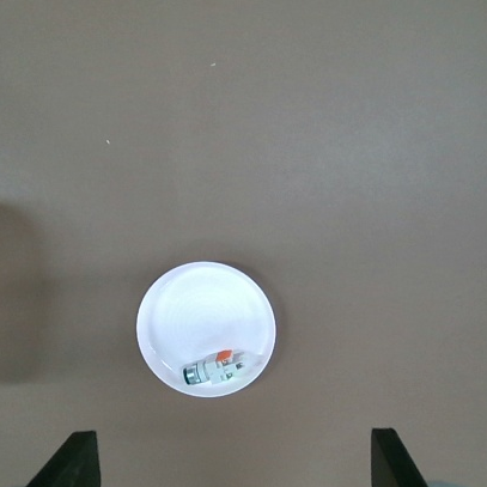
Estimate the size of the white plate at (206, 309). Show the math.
Physical span ~ 18.3 cm
Edges: (137, 329), (274, 329)
Span in pixels = 274 - 137 = 137 px
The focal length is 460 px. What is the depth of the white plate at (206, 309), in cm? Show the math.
Depth = focal length * physical span / span in pixels = 460 * 18.3 / 137 = 61.4 cm
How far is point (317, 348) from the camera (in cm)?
62.8
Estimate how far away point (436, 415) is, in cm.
63.5
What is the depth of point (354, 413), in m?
0.64
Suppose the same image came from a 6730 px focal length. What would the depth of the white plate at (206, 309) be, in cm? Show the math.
Depth = focal length * physical span / span in pixels = 6730 * 18.3 / 137 = 899.0 cm
